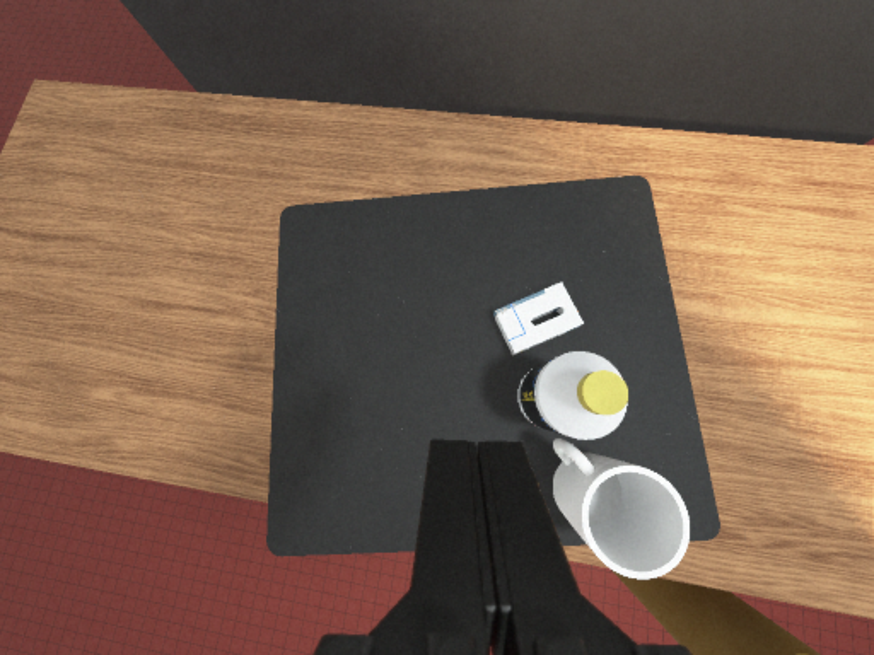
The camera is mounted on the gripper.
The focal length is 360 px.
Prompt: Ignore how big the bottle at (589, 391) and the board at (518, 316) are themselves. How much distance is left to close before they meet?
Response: 0.022 m

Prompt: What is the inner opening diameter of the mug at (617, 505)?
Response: 0.069 m

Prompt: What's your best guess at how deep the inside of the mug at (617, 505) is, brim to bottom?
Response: 0.098 m

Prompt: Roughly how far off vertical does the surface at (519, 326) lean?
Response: 90°

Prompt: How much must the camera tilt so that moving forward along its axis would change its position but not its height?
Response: 77°

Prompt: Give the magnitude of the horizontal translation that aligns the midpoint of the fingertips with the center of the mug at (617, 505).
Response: 0.145 m

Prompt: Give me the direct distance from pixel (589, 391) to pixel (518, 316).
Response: 0.160 m

